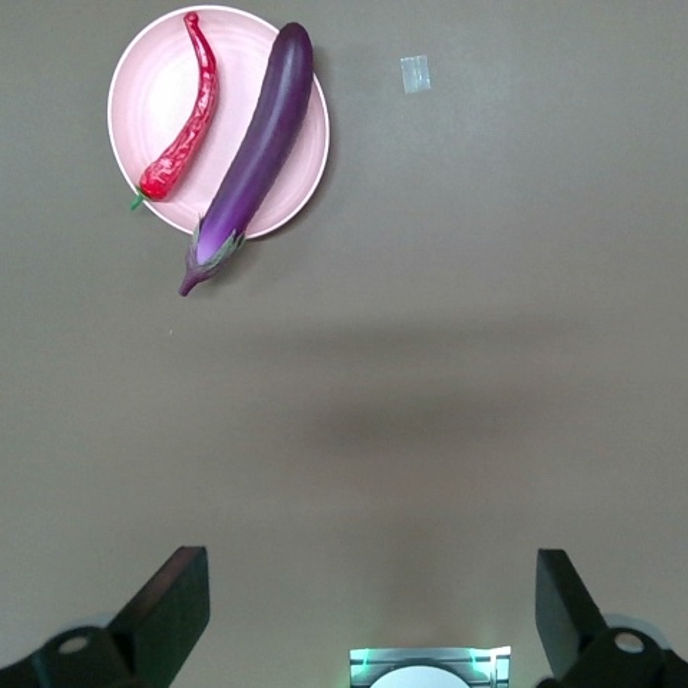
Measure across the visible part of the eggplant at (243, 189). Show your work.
Physical size: about 22.1 cm
Edges: (207, 278), (308, 36)
Apparent size = sqrt((308 - 207)^2 + (278 - 36)^2) = 262 px
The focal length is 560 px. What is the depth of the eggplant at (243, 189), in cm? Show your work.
Distance = focal length * physical size / apparent size = 560 * 22.1 / 262 = 47.2 cm
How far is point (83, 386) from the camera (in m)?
0.579
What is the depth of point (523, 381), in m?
0.578
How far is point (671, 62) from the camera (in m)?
0.500
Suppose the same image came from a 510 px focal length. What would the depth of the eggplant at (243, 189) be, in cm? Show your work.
Distance = focal length * physical size / apparent size = 510 * 22.1 / 262 = 43.0 cm
